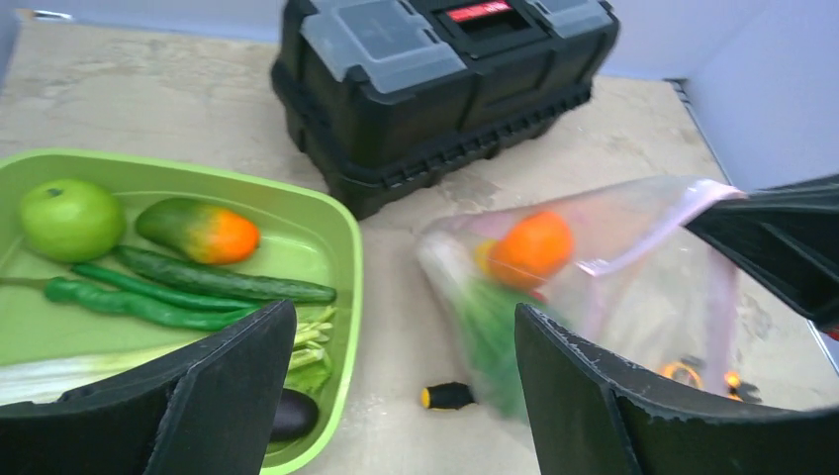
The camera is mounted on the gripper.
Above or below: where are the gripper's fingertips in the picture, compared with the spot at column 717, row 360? Above.
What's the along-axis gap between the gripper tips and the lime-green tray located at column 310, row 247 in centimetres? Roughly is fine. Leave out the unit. 25
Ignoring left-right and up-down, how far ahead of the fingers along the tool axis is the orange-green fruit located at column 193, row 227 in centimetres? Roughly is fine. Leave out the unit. 22
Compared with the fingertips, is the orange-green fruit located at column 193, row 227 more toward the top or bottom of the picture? Top.
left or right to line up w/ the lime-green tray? left
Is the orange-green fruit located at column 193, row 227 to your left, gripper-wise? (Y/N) Y.
